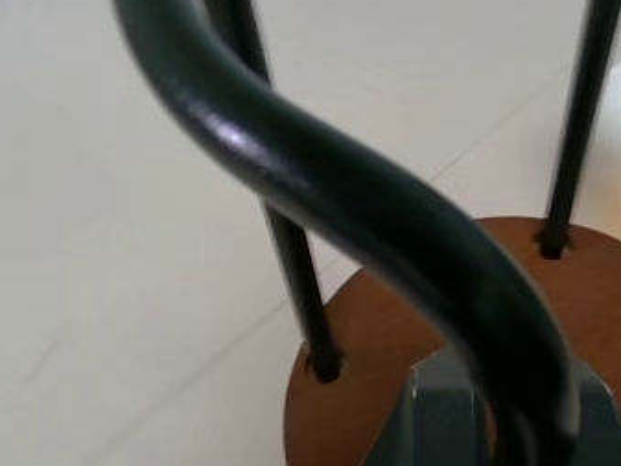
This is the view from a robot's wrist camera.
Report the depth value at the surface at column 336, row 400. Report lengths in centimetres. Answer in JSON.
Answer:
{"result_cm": 11.1}
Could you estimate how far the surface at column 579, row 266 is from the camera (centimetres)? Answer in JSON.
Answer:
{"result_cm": 11.8}
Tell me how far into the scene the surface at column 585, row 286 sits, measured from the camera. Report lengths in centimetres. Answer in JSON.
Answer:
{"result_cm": 11.6}
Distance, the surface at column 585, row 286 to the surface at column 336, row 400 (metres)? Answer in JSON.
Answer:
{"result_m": 0.045}
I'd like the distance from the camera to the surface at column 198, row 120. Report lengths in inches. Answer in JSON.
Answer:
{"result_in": 2.3}
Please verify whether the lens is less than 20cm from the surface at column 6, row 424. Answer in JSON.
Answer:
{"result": false}
